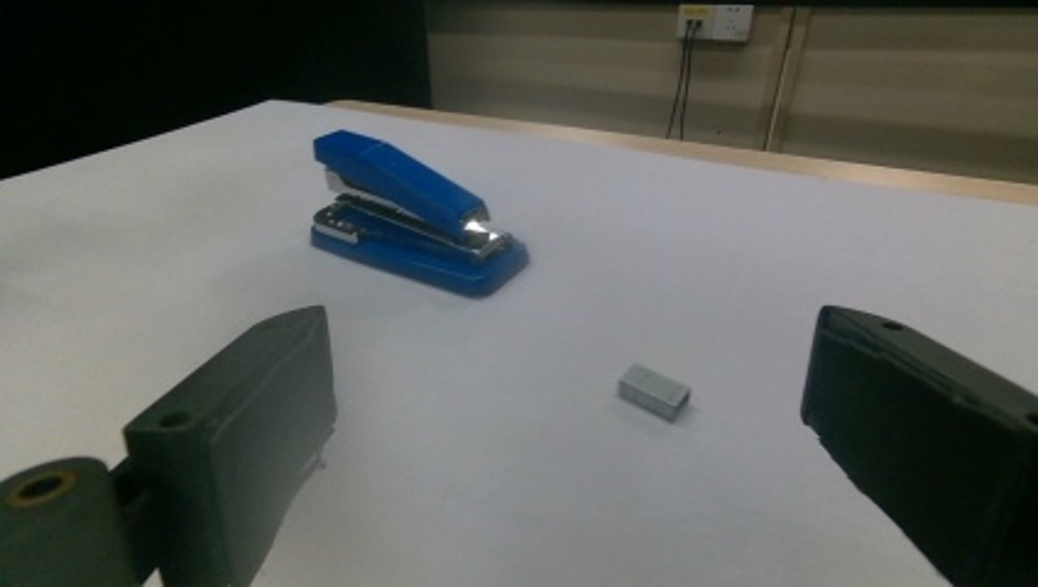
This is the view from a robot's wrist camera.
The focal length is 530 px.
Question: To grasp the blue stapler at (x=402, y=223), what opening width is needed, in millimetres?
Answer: Something like 57 millimetres.

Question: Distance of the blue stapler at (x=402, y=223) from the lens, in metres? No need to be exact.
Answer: It's 0.29 metres away.

